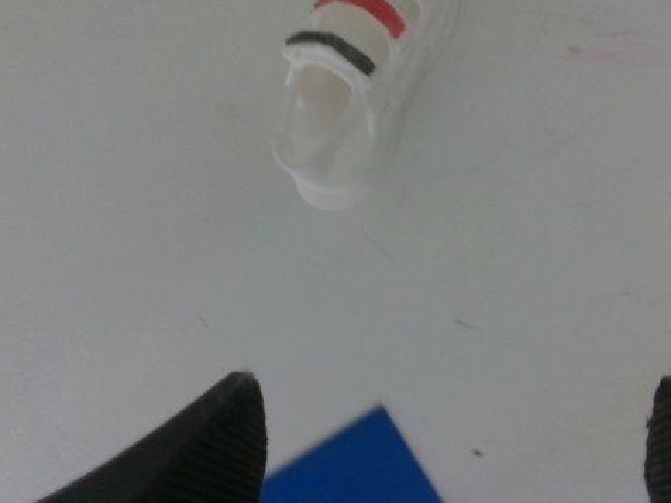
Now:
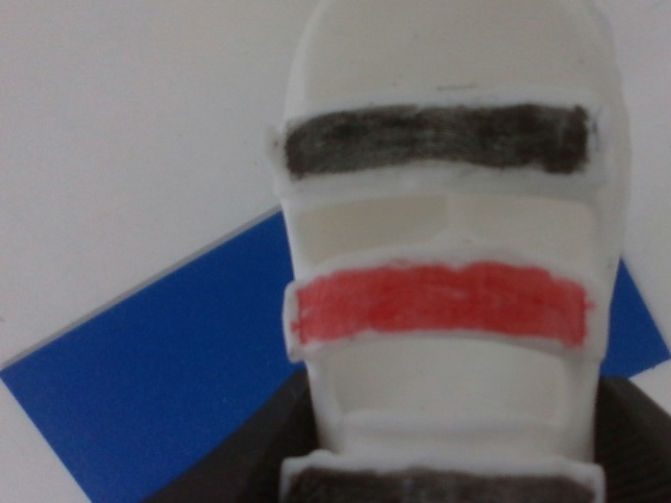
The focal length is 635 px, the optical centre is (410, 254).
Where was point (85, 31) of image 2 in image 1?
[140, 379]
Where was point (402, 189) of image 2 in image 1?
out of view
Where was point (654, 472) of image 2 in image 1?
on the gripper
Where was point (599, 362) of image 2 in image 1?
out of view
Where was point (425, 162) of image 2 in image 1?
out of view
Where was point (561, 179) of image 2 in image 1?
out of view
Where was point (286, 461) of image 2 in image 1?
on the gripper
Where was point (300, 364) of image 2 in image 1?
out of view
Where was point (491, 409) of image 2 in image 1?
out of view
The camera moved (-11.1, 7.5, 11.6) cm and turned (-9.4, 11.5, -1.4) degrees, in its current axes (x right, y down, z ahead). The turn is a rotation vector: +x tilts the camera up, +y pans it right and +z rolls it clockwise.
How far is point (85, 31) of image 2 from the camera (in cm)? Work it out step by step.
In image 1: (140, 379)
Lens distortion: small
With the camera's turn undone = (140, 379) rotated by (9.4, -11.5, 1.4) degrees = (-22, 272)
Parallax in y = 272 - 31 = 241 px
Pixels from centre = 272 - 254 = 18 px
Depth = (focal length × move down - pixels from centre × move ahead) / parallax = (635 × 7.5 - 18 × 11.6) / 241 = (4762.5 - 208.8) / 241 = 4553.7 / 241 = 18.9 cm
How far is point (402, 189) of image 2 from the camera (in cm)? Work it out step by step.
In image 1: out of view, so can't triangulate
Estimated depth ≈ 8.5 cm
